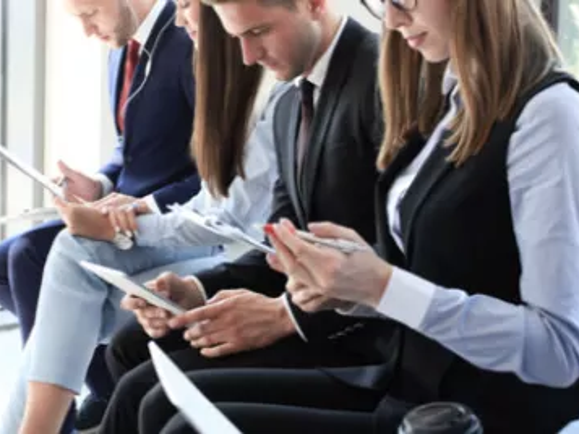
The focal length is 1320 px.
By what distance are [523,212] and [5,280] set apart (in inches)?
71.0

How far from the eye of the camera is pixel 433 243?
1800 millimetres

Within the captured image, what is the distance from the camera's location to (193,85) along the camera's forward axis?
3.01 m

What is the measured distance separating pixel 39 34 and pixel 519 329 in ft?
9.86

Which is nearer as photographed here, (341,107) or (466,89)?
(466,89)

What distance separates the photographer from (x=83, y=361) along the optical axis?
2.73 metres

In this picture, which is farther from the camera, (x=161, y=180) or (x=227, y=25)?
(x=161, y=180)

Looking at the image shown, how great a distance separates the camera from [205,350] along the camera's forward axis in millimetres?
2188

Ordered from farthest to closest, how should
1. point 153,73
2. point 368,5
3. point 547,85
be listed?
point 153,73 > point 368,5 > point 547,85

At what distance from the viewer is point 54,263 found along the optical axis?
2780mm

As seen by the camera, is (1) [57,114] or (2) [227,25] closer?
(2) [227,25]

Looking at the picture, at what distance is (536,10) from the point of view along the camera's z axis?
186 centimetres

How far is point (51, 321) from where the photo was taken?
108 inches

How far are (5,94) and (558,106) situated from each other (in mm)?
3064

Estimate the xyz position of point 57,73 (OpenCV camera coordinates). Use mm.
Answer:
(-768, -475, 4359)

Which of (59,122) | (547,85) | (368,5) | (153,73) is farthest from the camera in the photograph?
(59,122)

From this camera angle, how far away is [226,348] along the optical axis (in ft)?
7.10

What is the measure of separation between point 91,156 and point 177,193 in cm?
121

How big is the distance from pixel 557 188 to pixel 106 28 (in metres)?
1.76

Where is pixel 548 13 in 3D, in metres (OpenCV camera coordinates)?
(0.56, -0.44, 2.86)

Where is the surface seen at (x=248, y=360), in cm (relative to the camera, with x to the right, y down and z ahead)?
(-7, 23, 214)

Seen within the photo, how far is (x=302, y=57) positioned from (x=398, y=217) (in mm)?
569

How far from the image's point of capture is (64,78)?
14.2 ft
